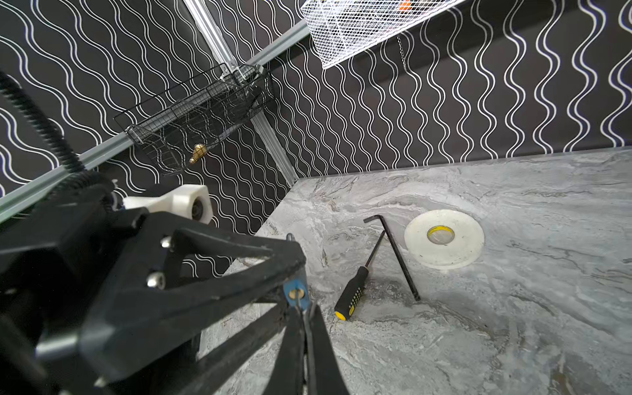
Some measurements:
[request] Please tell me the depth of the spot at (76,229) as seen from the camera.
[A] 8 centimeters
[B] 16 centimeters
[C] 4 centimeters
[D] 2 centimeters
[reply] A
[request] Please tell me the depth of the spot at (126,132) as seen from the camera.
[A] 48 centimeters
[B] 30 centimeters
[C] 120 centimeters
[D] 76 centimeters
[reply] A
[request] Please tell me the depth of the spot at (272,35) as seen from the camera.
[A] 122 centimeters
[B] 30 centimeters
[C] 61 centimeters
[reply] C
